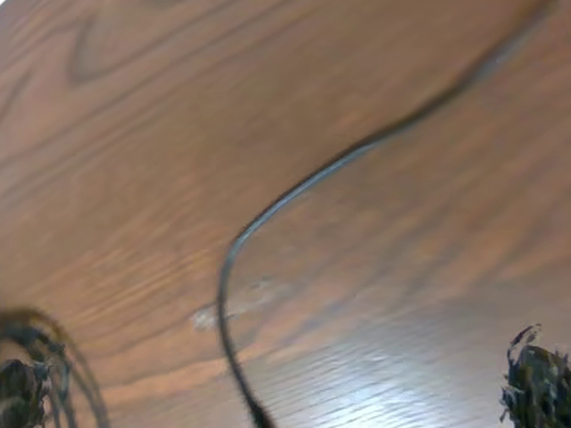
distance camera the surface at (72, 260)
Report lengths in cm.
37.6 centimeters
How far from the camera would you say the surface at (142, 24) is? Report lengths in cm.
33.8 centimeters
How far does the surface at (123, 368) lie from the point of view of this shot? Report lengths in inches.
14.4 inches
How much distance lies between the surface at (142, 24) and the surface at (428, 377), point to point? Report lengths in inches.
12.0 inches
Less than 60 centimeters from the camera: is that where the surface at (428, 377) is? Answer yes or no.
Yes
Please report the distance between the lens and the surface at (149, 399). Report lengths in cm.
35.8 centimeters
